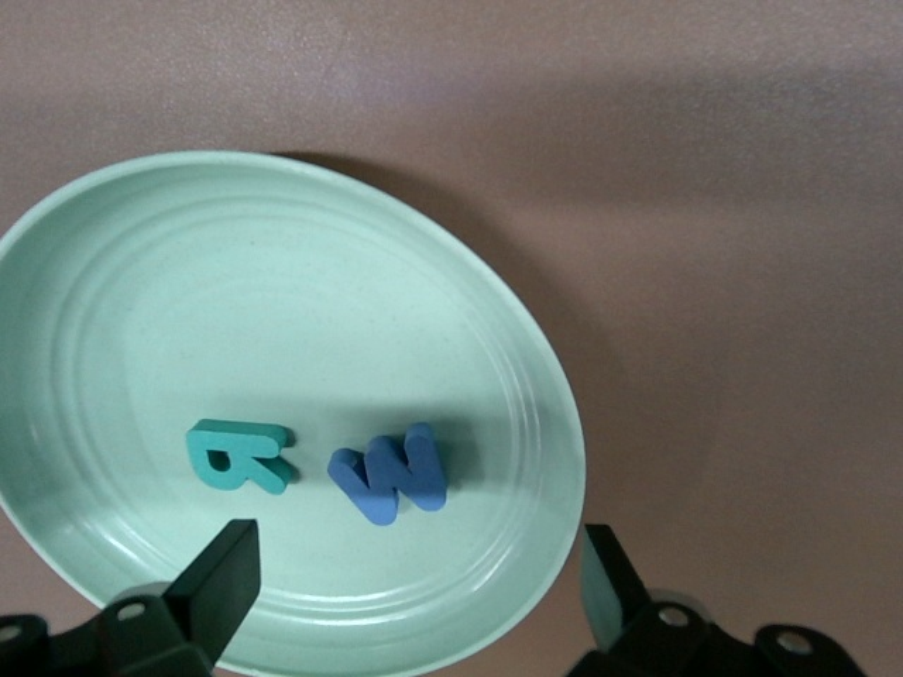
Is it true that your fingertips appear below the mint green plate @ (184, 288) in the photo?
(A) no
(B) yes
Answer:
B
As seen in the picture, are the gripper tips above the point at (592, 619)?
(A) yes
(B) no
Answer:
A
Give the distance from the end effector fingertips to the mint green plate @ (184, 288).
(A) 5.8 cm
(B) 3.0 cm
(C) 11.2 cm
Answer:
C
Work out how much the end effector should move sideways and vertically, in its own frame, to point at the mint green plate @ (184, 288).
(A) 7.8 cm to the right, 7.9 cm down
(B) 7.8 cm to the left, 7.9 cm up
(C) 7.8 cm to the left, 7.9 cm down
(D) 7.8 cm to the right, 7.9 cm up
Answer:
B
